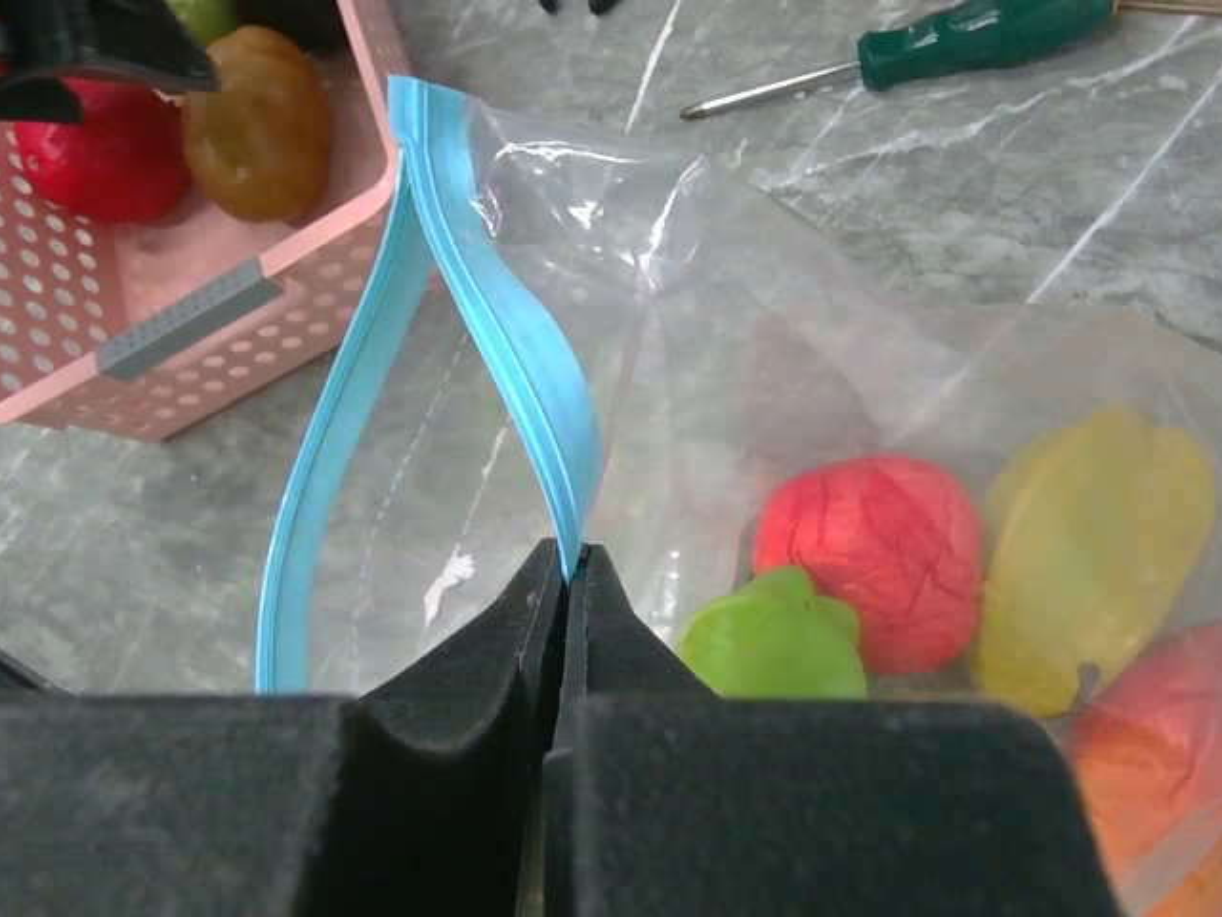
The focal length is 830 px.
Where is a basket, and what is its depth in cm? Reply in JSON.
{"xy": [73, 367], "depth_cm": 32.4}
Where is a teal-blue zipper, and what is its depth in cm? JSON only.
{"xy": [438, 224], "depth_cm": 15.4}
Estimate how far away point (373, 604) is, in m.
0.35
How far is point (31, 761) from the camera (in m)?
0.03
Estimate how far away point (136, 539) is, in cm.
40.1
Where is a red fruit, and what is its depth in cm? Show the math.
Position in the image: (871, 520)
Edges: (798, 476), (975, 628)
Span in pixels = √((975 - 798)² + (628 - 476)²) = 233 px
Physical span ≈ 6.5 cm
Distance from the camera = focal length × physical span / span in pixels = 830 × 6.5 / 233 = 23.2 cm
